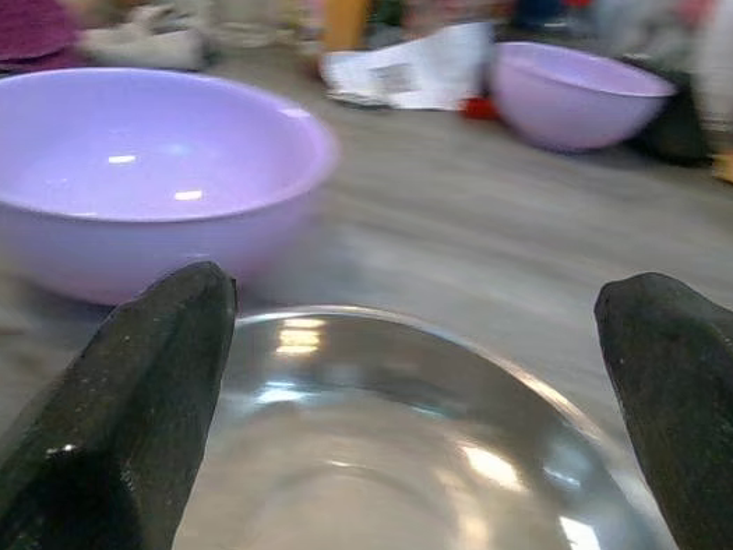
lens-to-point at x=394, y=11 distance: 52.2 centimeters
the point at x=394, y=11 ↔ the point at x=455, y=411 distance: 44.3 centimeters
depth at the point at x=704, y=522: 7.2 centimeters
the point at x=286, y=203 camera distance: 18.1 centimeters
distance between the point at x=60, y=338 and the point at x=345, y=42: 39.2 centimeters
the point at x=60, y=338 distance from viewpoint: 20.2 centimeters
